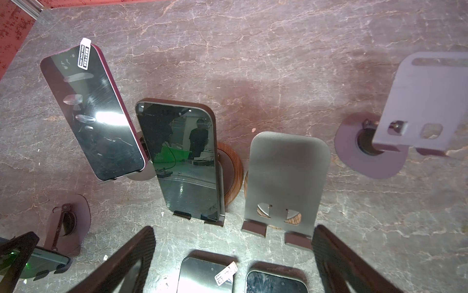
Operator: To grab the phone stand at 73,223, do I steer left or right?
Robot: left
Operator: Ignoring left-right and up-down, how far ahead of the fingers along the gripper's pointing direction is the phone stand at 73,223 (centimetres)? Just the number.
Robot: 12.3
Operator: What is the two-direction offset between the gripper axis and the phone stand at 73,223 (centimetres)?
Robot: 25.3 to the left, 14.3 down
